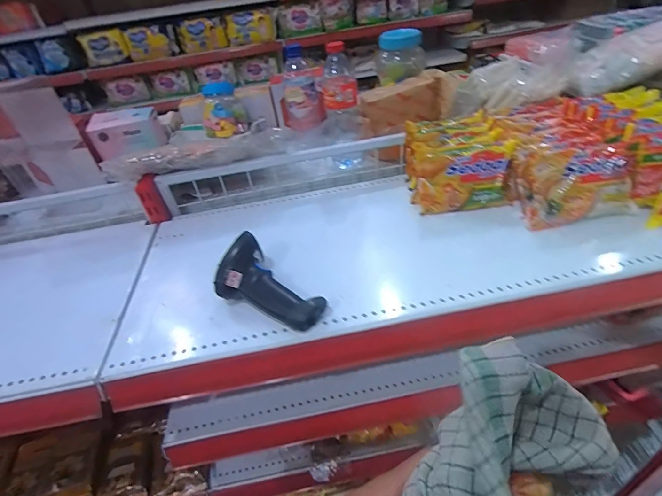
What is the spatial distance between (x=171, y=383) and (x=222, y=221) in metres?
0.313

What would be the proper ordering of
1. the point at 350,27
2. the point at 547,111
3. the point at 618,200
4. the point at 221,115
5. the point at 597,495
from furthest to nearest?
the point at 350,27, the point at 597,495, the point at 221,115, the point at 547,111, the point at 618,200

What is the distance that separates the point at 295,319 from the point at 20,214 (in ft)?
2.099

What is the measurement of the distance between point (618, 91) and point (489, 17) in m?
1.408

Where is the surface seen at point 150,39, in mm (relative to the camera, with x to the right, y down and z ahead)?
(-734, -847, 1463)

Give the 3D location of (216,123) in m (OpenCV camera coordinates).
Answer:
(-0.248, -0.271, 0.784)

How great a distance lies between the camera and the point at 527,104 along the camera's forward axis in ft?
2.199

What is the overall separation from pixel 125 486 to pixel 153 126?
707 millimetres

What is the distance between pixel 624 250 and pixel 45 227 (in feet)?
3.245

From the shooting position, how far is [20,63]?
63.80 inches

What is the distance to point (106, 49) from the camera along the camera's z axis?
5.044ft

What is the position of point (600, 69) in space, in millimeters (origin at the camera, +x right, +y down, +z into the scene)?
(491, -325, 656)

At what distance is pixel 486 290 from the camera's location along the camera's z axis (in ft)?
1.490

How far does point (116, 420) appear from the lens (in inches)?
28.76

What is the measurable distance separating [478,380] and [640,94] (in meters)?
0.695

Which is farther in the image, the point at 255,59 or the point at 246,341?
the point at 255,59

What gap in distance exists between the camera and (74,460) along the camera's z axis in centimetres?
67.3

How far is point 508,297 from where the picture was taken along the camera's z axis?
1.460ft

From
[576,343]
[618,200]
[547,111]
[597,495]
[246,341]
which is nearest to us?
[246,341]

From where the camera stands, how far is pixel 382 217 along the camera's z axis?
23.80 inches

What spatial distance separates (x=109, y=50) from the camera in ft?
5.056

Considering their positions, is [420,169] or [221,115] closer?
[420,169]

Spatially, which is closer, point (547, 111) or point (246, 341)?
point (246, 341)
